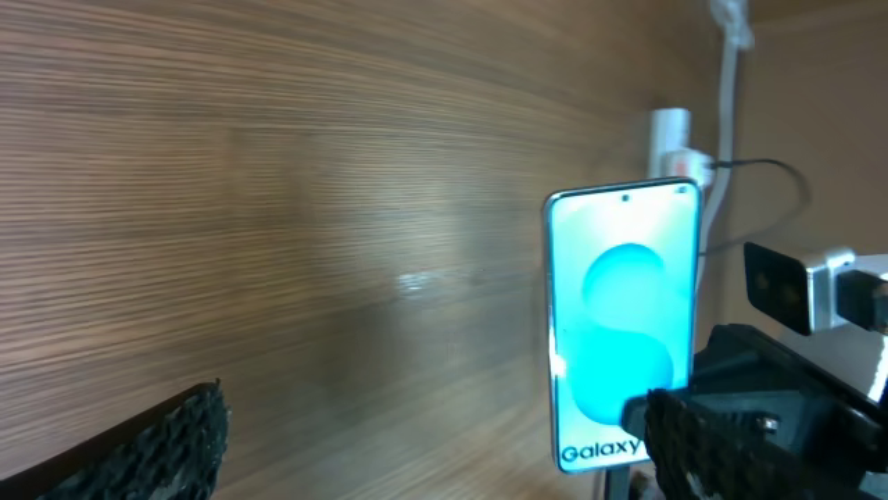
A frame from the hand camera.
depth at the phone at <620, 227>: 18.0 cm
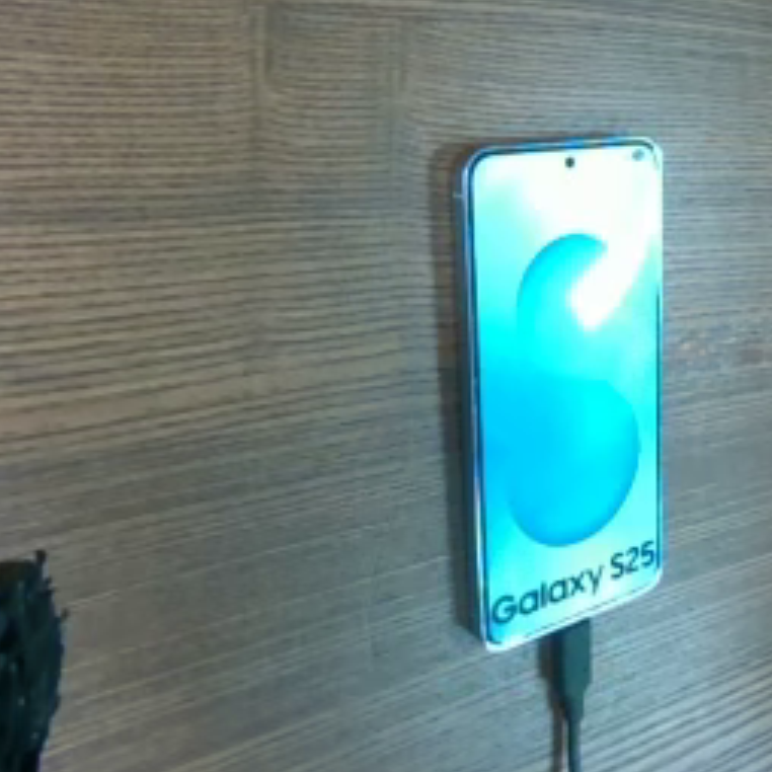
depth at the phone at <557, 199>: 27.6 cm
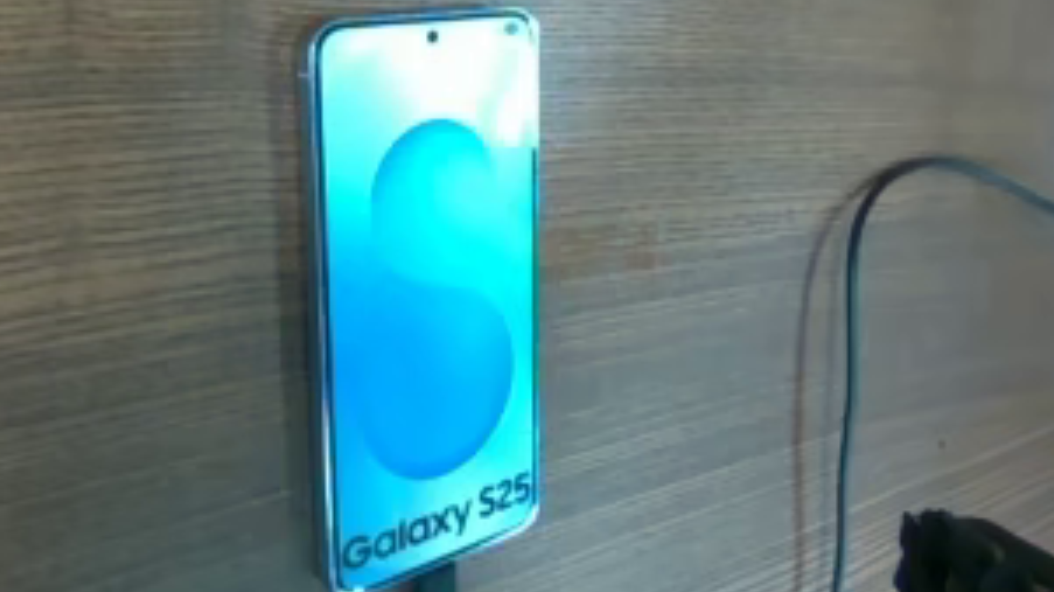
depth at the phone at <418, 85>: 27.6 cm
